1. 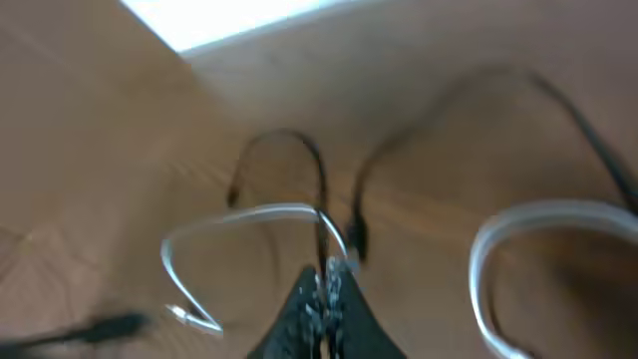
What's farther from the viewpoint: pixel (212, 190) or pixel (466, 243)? Pixel (212, 190).
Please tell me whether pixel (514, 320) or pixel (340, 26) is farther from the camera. Pixel (340, 26).
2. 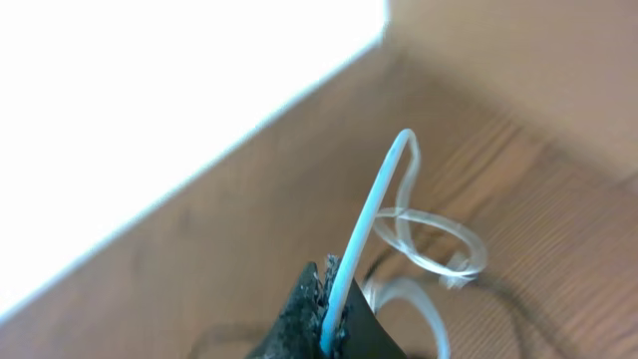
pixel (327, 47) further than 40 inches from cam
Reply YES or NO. NO.
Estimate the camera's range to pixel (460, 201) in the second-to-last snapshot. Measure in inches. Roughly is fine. 10 inches.
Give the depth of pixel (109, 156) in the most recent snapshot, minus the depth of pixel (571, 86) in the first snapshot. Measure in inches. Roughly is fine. 7 inches.
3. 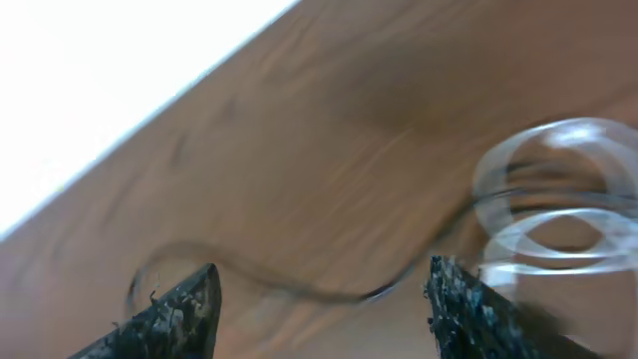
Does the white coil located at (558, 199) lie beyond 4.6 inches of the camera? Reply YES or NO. YES.
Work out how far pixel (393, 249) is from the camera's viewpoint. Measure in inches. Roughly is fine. 11 inches.
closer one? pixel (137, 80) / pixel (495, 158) Pixel (495, 158).
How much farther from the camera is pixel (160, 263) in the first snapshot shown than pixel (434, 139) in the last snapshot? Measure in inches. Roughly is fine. 4 inches.
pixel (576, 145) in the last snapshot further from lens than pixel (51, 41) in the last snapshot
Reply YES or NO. NO.
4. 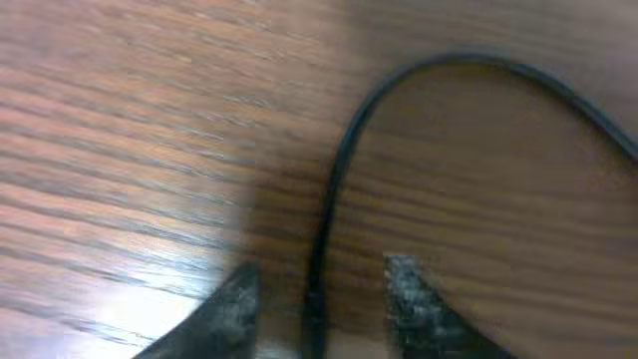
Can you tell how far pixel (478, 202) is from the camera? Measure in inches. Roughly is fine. 4 inches.
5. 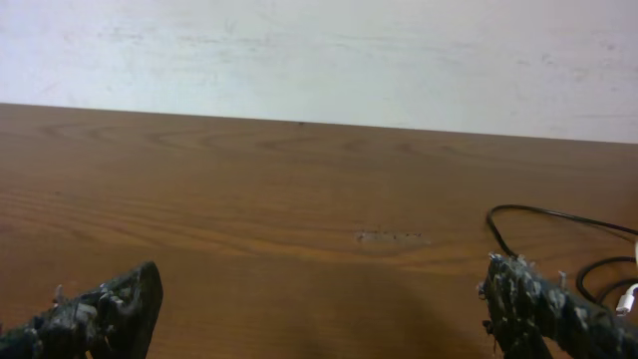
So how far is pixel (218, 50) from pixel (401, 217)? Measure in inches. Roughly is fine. 16 inches.
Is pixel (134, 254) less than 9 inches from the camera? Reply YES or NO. NO.
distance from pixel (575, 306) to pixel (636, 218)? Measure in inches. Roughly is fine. 18 inches.
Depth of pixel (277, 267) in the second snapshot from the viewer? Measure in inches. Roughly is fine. 17 inches.
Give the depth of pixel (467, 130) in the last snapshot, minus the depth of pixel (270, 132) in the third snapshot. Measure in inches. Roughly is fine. 8 inches.
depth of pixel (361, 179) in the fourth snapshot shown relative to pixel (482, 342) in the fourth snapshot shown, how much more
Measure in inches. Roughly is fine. 2 inches.
